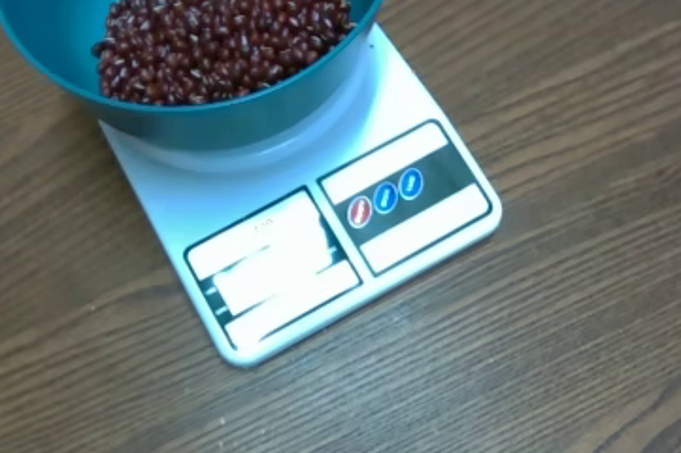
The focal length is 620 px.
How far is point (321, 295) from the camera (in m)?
0.286
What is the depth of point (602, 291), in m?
0.293
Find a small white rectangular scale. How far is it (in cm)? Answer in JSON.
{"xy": [304, 218], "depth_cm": 29.3}
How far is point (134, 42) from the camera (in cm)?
29.4
